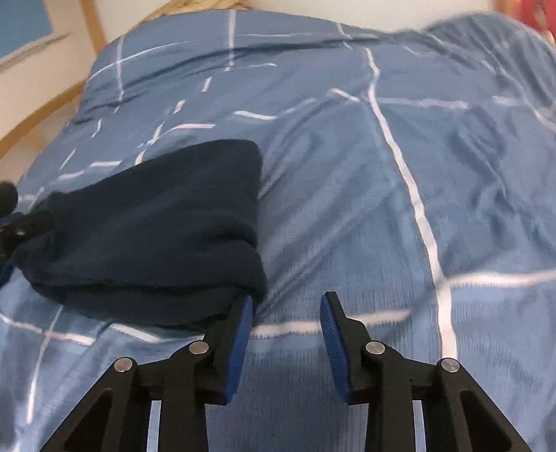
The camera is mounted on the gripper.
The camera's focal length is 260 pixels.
Operator: The spot at pixel (203, 148) is how far from the spot at pixel (158, 218) (centimeters)? A rough figure will do. Answer in JSON.
Robot: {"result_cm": 8}
Operator: Identify whichever of the spot at pixel (203, 148) and the spot at pixel (183, 356) lies farther from the camera. Answer in JSON.
Robot: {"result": "spot at pixel (203, 148)"}
Operator: How far back from the lens is the spot at pixel (297, 303) (centimeters)? A rough figure will do. Answer in JSON.
Robot: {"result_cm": 15}
Operator: As seen in the photo, which lies farther from the camera: the spot at pixel (79, 98) or the spot at pixel (107, 308)? Answer in JSON.
Robot: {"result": "spot at pixel (79, 98)"}
Operator: From the camera, how far is the spot at pixel (158, 218) (centimeters)? A rough figure will do. Answer in JSON.
Robot: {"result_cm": 14}
Operator: Can you measure the spot at pixel (183, 356) to the spot at pixel (107, 308) (centimeters)? A rough figure will do. Answer in JSON.
Robot: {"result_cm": 11}
Operator: Is the spot at pixel (205, 272) more than 20 cm from where the picture was taken? Answer in JSON.
Robot: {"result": false}
Operator: Could you work out the distance between the spot at pixel (297, 303) and the spot at pixel (205, 272) (centimeters)? A rough figure will do. Answer in JSON.
Robot: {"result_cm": 6}
